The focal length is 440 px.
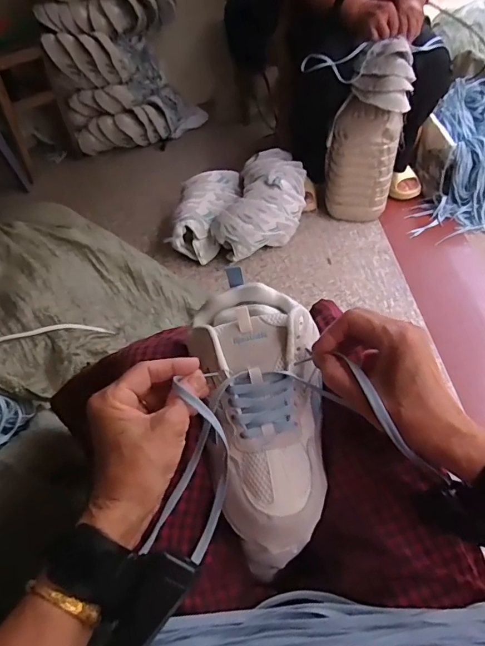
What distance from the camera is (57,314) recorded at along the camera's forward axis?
0.73 m

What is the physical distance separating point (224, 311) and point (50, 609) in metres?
0.27

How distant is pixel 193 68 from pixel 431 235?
127.5 cm

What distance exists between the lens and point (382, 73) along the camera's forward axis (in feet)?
3.34

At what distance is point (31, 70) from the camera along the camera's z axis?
1.76 meters

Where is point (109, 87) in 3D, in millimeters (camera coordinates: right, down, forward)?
(-475, -840, 1577)

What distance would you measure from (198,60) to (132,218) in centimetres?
88.9

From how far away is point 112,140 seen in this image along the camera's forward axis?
1.69 m

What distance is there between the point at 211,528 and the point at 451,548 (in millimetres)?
193

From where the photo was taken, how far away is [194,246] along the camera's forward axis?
3.978ft

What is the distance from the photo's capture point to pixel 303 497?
0.36 metres

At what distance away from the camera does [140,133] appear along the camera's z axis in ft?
5.49

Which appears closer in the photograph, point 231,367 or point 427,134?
point 231,367

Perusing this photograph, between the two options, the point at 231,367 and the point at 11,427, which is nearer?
the point at 231,367

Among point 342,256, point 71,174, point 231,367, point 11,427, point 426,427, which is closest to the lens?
point 426,427

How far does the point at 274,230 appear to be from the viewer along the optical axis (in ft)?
3.84

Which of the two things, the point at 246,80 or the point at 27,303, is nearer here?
the point at 27,303

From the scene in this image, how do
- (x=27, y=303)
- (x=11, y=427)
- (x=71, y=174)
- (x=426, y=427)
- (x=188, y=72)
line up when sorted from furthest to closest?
(x=188, y=72)
(x=71, y=174)
(x=27, y=303)
(x=11, y=427)
(x=426, y=427)

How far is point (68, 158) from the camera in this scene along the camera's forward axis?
5.720 feet

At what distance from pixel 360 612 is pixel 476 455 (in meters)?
0.15

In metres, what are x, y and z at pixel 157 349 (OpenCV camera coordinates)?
(-0.086, 0.027, 0.446)

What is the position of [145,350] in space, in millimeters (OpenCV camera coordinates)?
(-99, 28, 449)

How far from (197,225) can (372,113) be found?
20.75 inches
